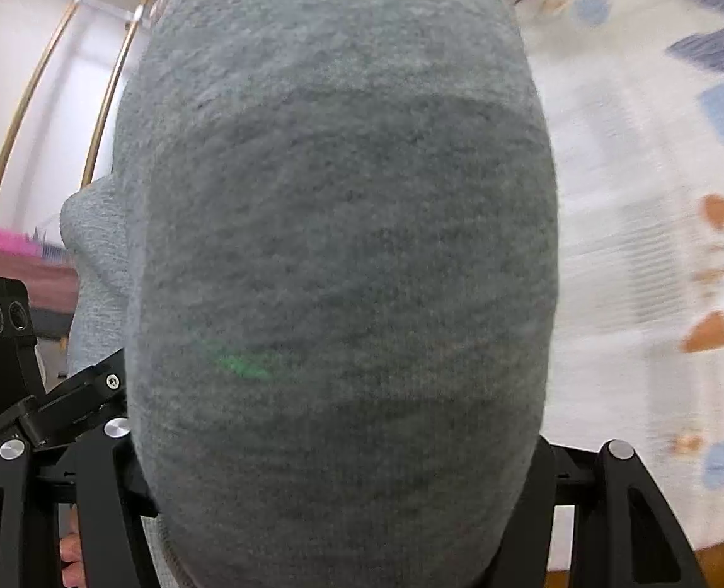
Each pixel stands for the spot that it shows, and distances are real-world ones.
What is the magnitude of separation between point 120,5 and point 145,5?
0.223 m

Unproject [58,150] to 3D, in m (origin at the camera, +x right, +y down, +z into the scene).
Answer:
(-1.725, -0.797, 1.616)

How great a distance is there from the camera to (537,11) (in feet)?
1.300

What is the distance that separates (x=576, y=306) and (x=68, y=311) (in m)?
1.757

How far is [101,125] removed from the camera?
180.8 cm

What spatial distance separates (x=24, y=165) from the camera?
1.436 meters

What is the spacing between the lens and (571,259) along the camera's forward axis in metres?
0.363

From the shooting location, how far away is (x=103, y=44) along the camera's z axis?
1.847 m

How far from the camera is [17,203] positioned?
1.403 meters

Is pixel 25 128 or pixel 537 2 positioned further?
pixel 25 128

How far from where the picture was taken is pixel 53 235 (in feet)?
5.183

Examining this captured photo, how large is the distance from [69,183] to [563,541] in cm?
246.2

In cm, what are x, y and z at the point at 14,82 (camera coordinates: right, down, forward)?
(-200.8, -120.8, 132.4)

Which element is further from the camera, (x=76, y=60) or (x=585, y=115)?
(x=76, y=60)

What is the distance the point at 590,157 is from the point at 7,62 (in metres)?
2.784

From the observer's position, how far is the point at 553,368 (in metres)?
0.360

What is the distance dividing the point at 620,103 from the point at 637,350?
0.267 m

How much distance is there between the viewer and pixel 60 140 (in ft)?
5.323

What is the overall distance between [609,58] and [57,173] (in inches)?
94.81

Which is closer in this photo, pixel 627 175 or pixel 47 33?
pixel 627 175

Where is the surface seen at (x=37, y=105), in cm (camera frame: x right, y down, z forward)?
(-188.4, -107.7, 148.2)
